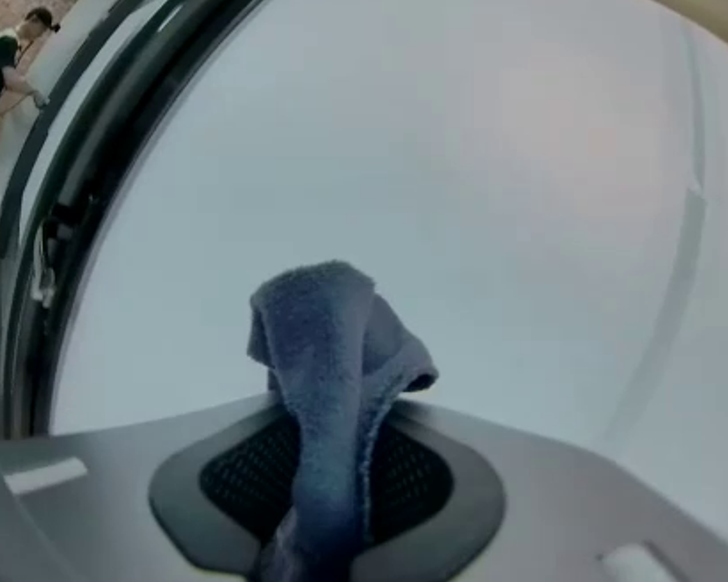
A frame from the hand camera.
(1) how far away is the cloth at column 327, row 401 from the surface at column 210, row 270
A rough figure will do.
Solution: 0.14m
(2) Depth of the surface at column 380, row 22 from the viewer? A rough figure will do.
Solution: 0.15m
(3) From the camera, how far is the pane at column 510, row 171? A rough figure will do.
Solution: 0.13m
